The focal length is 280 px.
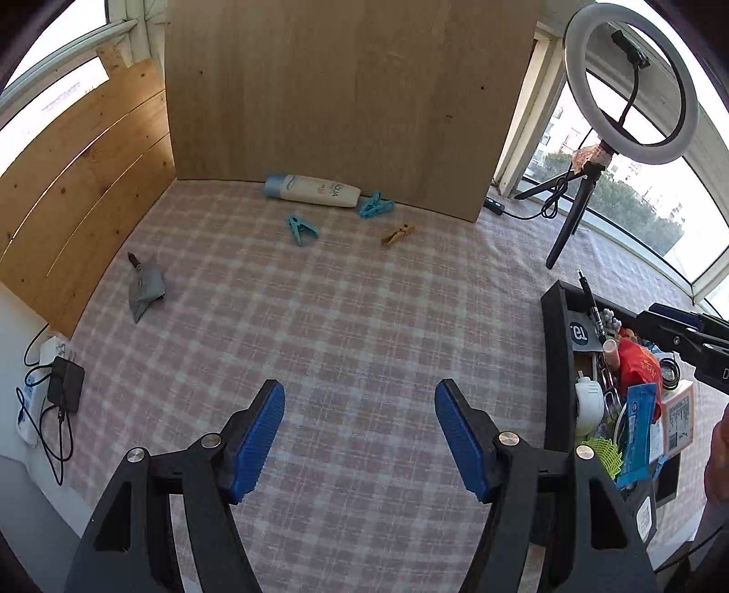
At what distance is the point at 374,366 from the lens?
27.5cm

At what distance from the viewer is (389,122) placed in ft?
1.13

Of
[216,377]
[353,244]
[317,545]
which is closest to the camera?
[317,545]

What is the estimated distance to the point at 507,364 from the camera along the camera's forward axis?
0.28 m

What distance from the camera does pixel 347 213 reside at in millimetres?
378

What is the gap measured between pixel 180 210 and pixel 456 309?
1.451 feet

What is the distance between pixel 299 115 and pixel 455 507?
0.54m

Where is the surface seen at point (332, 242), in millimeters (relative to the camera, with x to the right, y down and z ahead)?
(-35, -84, 349)

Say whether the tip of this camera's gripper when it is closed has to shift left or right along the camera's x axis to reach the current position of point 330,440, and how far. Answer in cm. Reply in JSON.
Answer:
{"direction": "left", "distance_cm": 2.7}

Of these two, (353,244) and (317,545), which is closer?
(317,545)

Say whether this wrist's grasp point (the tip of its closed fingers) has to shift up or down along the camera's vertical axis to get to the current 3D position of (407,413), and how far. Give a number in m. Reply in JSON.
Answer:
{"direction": "down", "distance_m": 0.065}

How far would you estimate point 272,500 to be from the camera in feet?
0.67

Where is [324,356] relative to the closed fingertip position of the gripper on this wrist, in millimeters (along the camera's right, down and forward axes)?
(-36, 12, 146)

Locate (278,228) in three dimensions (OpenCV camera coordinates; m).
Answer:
(-0.111, -0.109, 0.356)

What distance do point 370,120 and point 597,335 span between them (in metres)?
0.44

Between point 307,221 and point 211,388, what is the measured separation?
24.5 cm

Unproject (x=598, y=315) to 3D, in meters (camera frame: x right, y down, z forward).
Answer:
(0.323, 0.008, 0.276)

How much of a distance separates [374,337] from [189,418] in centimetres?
21.3

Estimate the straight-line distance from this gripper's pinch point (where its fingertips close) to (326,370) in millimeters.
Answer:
145

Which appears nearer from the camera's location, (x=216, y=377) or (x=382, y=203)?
(x=216, y=377)

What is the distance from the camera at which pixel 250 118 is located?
354 millimetres

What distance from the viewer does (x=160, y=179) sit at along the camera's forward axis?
38.8 centimetres

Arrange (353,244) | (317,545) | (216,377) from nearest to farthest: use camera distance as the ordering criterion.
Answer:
(317,545)
(216,377)
(353,244)

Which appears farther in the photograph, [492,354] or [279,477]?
[492,354]

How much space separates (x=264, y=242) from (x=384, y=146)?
23.1cm

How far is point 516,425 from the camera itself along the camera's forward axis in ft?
0.82

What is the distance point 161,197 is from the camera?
0.39 meters
